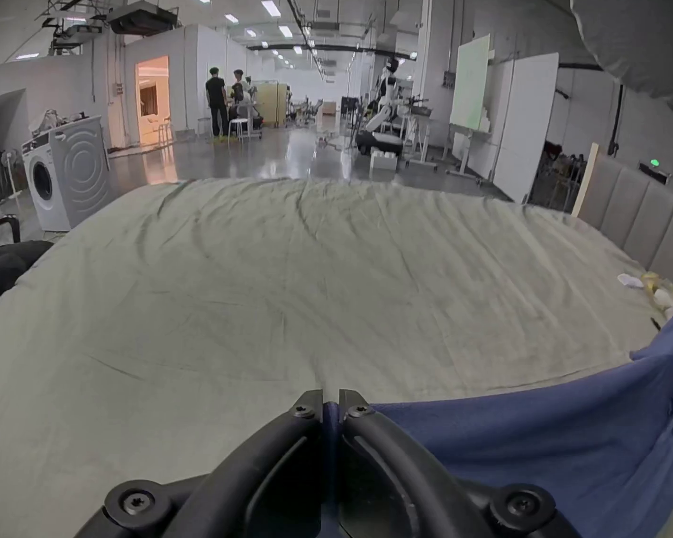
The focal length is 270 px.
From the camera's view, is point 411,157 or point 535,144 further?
point 411,157

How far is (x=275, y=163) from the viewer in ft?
10.86

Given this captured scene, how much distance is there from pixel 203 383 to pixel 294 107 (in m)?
7.68

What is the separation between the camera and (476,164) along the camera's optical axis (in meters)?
3.55

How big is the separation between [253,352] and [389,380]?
15.8cm

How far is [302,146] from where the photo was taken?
4344 mm

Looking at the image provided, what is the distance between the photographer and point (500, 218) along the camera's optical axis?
75.0cm

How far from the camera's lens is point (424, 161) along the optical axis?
3.60m

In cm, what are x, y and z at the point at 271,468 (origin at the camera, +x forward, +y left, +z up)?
(6.0, 1.8, -5.5)

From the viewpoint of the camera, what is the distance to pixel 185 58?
4.47 metres

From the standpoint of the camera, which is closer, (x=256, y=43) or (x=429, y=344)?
(x=429, y=344)

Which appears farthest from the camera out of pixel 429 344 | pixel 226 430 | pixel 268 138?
pixel 268 138

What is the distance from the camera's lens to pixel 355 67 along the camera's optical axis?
5.80 meters

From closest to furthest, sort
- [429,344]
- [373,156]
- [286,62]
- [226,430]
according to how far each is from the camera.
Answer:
[226,430] < [429,344] < [373,156] < [286,62]

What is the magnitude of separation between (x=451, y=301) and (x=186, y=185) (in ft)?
2.84

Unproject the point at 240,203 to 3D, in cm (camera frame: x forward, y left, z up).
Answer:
(66.7, 25.2, 17.4)

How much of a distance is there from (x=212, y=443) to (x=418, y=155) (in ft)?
14.74

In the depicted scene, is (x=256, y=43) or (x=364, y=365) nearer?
(x=364, y=365)

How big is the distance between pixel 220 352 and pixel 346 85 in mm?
7629

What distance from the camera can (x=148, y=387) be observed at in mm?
229

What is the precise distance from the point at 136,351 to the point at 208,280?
162 millimetres

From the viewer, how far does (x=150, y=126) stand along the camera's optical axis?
518.8 centimetres

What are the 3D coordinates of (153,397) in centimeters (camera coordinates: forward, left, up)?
(22.2, 19.4, -13.6)
